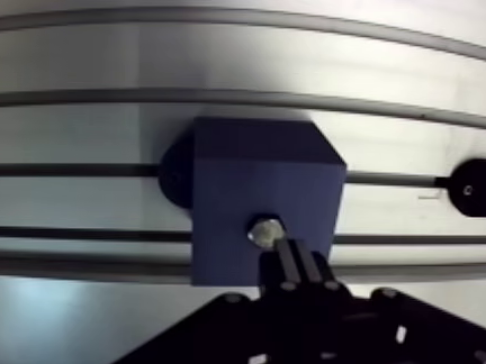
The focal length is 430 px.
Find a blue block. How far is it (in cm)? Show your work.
Position in the image: (270, 171)
Edge pixels: (192, 201), (339, 201)
Span in pixels = 339 − 192 = 147 px
Actual span ≈ 7.3 cm
Depth = focal length × actual span / span in pixels = 430 × 7.3 / 147 = 21.4 cm
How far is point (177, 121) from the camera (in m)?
0.260
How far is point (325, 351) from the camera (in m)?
0.105
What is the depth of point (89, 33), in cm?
23.0
